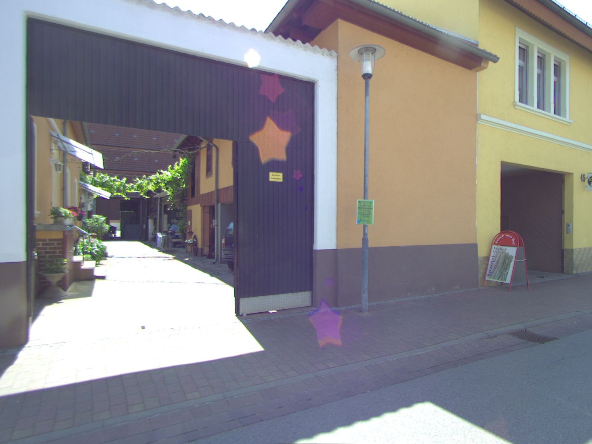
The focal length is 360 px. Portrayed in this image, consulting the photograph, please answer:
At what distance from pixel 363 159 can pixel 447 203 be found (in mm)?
3303

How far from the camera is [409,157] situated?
25.6ft

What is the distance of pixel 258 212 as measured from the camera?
20.5 ft

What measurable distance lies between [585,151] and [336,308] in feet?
39.4

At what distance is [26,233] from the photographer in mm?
4803

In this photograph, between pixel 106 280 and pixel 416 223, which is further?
pixel 106 280

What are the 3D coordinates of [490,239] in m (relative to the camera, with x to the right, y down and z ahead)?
(5.13, 0.43, 9.36)

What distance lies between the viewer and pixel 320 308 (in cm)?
662

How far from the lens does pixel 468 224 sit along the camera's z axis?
29.2ft

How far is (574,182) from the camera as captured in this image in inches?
476

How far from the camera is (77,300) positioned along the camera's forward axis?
30.9 ft

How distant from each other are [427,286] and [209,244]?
11053 mm

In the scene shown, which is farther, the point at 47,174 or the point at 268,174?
the point at 47,174

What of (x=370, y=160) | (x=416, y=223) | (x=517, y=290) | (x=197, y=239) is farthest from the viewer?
(x=197, y=239)

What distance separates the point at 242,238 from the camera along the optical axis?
6.17 metres

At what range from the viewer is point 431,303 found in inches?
317

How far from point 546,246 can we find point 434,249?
710cm

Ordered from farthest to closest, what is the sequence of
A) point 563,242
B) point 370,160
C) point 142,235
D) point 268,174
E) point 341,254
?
point 142,235 > point 563,242 > point 370,160 > point 341,254 > point 268,174

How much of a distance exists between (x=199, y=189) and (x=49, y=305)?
10.4m

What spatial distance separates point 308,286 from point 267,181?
6.39 ft

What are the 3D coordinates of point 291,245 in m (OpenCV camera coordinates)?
(-0.07, 0.40, 6.48)

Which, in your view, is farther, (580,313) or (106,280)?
(106,280)

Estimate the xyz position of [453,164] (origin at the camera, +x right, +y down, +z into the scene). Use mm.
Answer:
(3780, -1341, 8611)
